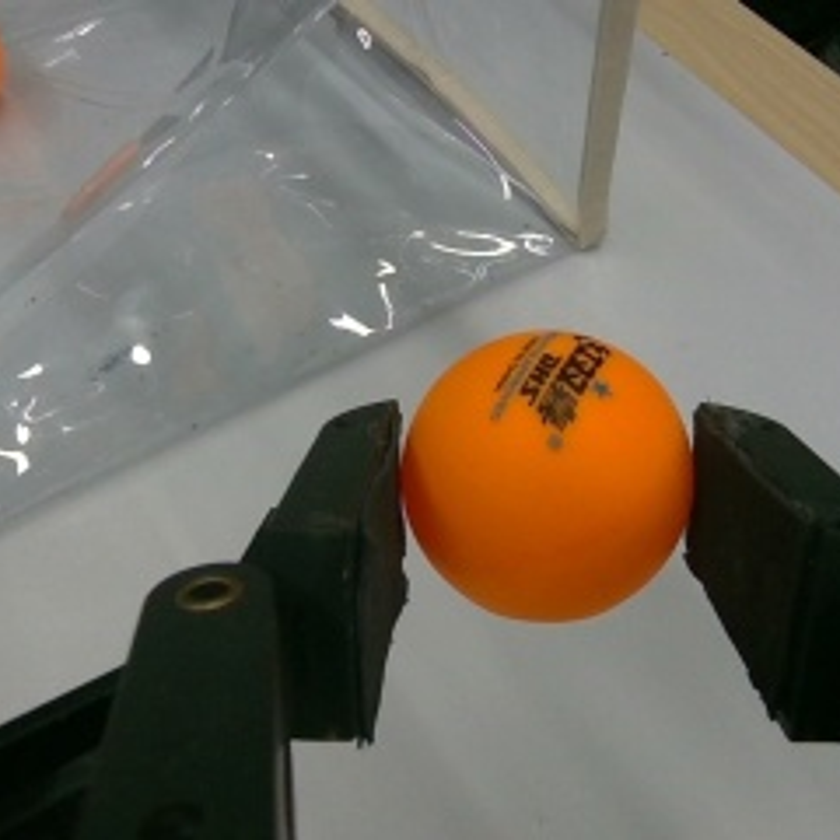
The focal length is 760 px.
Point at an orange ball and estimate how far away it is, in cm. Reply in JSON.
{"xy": [544, 470], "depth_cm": 8.2}
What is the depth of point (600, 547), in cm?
8.4
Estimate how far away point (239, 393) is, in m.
0.223
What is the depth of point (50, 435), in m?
0.210
